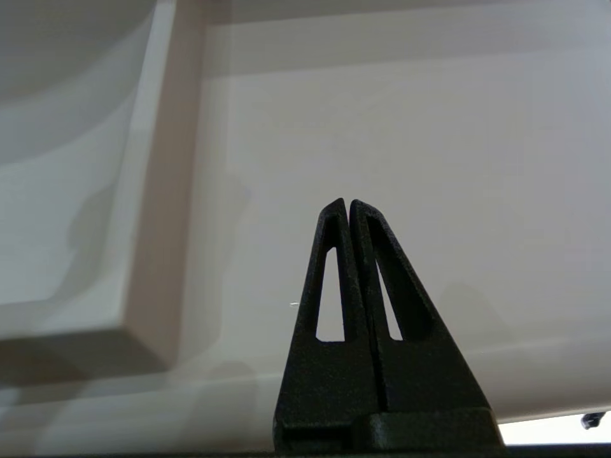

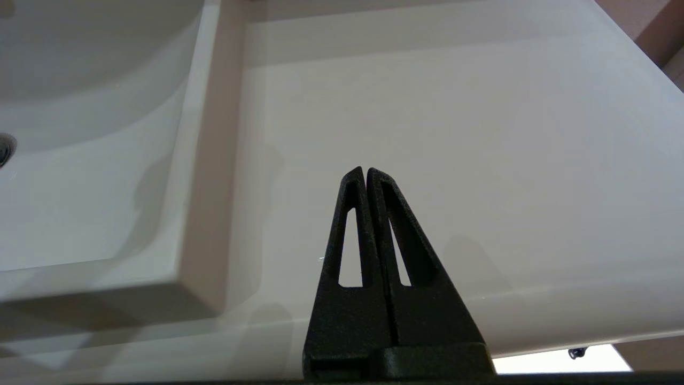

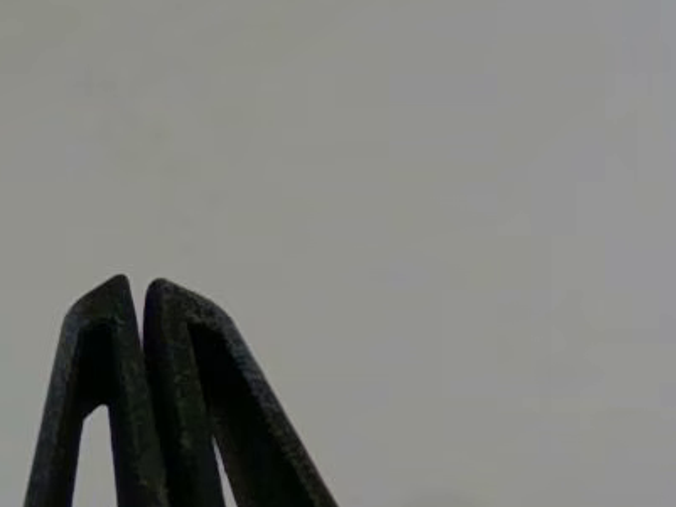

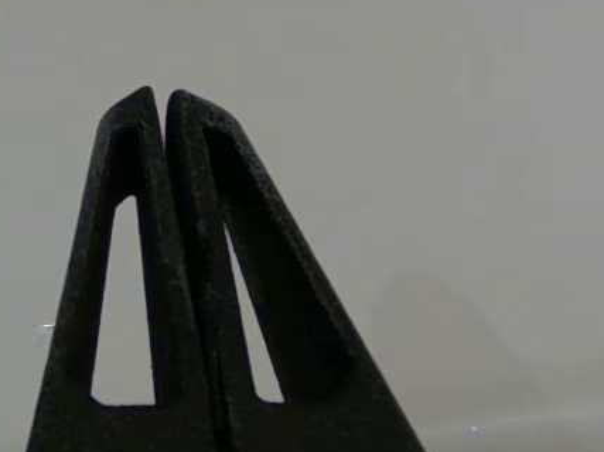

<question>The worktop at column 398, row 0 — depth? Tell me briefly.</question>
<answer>About 28 cm.</answer>
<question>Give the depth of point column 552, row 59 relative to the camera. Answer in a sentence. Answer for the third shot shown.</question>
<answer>Its depth is about 32 cm.</answer>
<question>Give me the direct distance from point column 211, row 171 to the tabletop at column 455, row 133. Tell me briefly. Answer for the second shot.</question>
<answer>roughly 18 cm</answer>
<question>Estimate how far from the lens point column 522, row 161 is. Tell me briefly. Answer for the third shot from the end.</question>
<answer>Maybe 26 cm.</answer>
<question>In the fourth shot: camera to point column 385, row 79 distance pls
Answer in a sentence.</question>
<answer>The camera is 27 cm from point column 385, row 79.</answer>
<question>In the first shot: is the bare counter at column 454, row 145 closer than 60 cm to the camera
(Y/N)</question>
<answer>Y.</answer>
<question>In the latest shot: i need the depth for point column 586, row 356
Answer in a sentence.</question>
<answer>Its depth is about 24 cm.</answer>
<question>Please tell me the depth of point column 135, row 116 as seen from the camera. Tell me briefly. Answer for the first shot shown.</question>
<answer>Roughly 23 cm.</answer>
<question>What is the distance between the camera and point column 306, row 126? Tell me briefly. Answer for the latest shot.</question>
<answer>26 cm.</answer>
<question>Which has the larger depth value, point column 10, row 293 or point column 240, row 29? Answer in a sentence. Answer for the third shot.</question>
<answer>It's point column 240, row 29.</answer>
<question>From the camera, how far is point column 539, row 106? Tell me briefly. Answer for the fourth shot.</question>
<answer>Somewhere near 27 cm.</answer>
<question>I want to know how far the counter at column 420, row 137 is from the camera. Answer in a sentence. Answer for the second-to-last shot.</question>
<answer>The counter at column 420, row 137 sits about 30 cm away.</answer>
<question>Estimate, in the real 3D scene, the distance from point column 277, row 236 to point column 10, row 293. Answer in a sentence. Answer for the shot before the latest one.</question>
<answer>That's roughly 7 cm.</answer>
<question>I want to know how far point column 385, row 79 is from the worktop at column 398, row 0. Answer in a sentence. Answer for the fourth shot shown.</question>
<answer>The distance is about 3 cm.</answer>
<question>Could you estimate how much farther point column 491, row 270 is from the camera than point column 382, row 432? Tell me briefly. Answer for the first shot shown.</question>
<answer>Estimated 17 cm.</answer>
